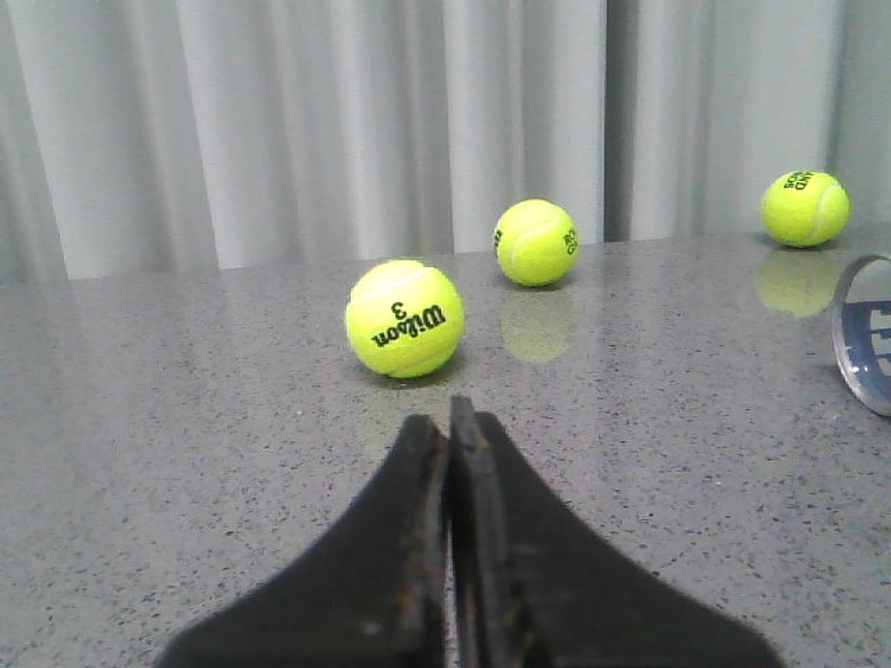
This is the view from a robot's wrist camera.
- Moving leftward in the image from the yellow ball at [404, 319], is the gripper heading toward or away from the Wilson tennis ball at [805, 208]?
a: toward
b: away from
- b
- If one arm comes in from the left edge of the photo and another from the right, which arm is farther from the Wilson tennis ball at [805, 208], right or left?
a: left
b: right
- a
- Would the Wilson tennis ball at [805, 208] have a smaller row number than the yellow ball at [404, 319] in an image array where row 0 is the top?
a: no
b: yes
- b
